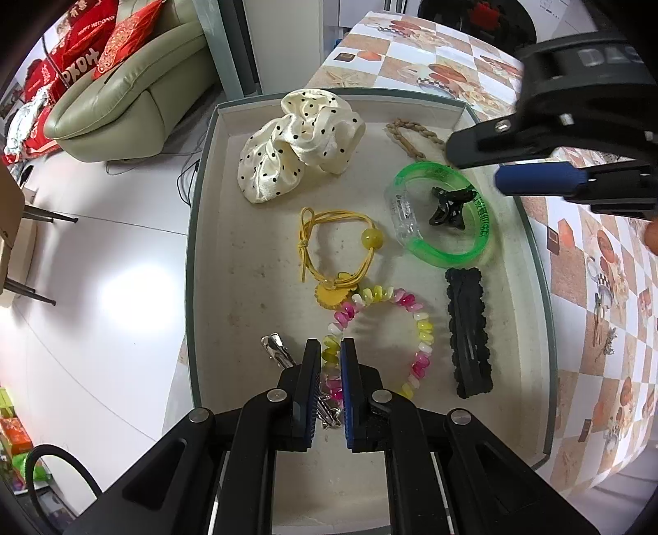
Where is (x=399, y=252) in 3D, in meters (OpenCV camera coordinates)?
(0.042, -0.018, 0.155)

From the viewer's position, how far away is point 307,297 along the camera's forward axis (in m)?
0.147

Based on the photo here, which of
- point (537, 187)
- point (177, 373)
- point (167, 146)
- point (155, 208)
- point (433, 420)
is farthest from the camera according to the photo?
point (167, 146)

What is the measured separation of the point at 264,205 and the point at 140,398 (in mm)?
918

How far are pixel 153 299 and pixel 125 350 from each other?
0.238 meters

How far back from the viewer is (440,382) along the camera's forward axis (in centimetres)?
13.6

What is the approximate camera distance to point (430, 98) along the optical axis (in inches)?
6.30

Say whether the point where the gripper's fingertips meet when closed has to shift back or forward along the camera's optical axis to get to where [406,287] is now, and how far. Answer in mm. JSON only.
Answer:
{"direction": "forward", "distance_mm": 19}

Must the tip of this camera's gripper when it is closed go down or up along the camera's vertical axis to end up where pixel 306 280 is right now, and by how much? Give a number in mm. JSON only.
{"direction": "up", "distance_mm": 35}

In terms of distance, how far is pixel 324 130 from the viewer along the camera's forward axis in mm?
111

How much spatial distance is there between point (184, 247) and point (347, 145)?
0.813 metres

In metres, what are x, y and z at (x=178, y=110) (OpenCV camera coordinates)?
(-0.560, -0.624, 0.644)

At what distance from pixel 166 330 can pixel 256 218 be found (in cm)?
75.8

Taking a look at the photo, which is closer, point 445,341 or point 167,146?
point 445,341

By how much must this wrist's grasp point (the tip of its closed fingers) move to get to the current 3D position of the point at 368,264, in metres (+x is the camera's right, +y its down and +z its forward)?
(0.021, -0.045, 0.013)

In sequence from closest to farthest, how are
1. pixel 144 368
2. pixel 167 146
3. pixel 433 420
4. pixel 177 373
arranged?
pixel 433 420 < pixel 177 373 < pixel 144 368 < pixel 167 146

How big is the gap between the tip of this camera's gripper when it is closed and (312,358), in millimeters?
32

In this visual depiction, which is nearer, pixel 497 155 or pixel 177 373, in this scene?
pixel 497 155

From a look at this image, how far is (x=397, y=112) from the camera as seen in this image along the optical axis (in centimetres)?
17.6

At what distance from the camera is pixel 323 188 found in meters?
0.165

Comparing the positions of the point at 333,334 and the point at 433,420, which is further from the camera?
the point at 333,334

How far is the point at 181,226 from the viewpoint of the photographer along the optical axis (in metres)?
0.772

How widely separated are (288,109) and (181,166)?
0.960m

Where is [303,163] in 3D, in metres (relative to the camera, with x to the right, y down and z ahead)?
(-0.017, -0.069, 0.137)

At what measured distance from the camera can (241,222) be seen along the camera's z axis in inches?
6.23

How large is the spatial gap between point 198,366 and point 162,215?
92.9 cm

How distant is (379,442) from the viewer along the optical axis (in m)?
0.063
